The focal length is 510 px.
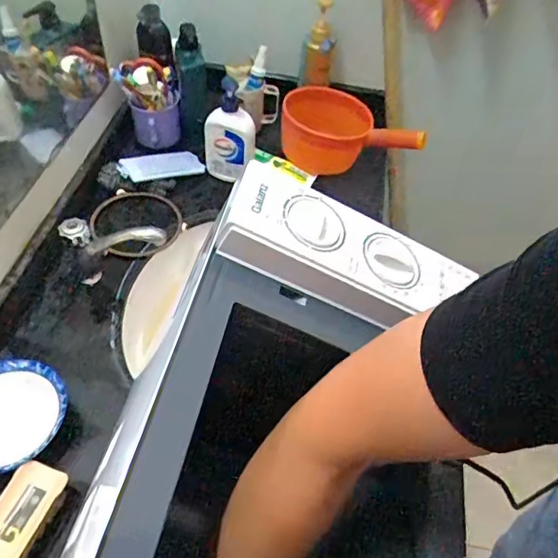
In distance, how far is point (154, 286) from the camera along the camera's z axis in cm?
94.9

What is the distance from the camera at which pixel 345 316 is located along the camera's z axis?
1.384ft

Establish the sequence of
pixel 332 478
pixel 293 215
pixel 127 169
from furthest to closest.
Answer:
pixel 127 169 → pixel 293 215 → pixel 332 478

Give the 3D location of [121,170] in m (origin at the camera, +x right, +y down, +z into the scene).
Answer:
(-0.279, -0.191, 0.894)

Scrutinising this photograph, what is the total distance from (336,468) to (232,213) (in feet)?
0.625

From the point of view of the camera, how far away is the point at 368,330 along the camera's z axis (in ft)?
1.404

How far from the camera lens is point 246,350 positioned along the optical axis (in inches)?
15.77

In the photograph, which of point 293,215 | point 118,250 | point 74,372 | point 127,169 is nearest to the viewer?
point 293,215

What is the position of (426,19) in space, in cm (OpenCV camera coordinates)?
(24.8, -43.8, 85.4)

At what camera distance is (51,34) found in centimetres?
90.2

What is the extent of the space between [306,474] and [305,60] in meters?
0.826

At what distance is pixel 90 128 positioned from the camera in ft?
3.386

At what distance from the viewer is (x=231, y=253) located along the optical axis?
39.3 cm

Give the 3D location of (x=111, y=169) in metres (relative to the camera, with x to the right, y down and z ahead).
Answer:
(-0.295, -0.193, 0.891)

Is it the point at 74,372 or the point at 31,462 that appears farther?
the point at 74,372

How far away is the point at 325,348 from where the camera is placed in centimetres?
39.7

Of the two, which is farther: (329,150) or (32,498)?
(329,150)

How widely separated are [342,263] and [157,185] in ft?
1.948

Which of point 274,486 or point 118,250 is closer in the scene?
point 274,486

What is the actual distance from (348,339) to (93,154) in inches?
24.78

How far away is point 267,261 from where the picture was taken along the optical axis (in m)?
0.394

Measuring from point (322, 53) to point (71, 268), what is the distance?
584 mm

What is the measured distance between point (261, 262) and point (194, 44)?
2.095 ft
